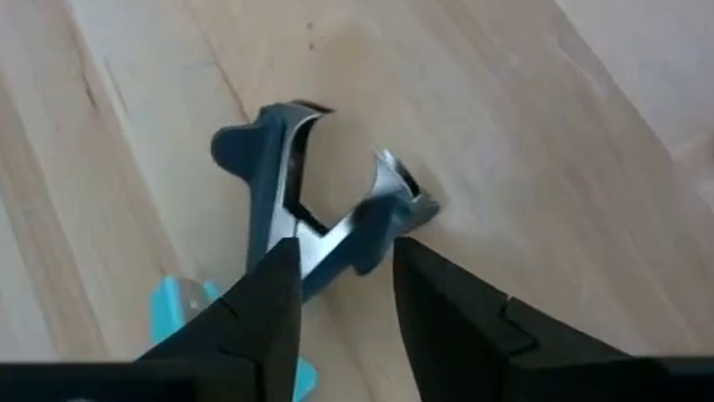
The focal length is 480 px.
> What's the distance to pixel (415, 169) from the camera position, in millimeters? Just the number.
131
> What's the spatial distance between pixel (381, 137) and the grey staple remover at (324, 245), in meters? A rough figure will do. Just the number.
0.04
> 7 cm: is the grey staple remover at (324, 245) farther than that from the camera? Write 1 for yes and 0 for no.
1
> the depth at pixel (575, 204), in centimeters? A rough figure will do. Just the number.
12
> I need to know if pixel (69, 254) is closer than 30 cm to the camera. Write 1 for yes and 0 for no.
1
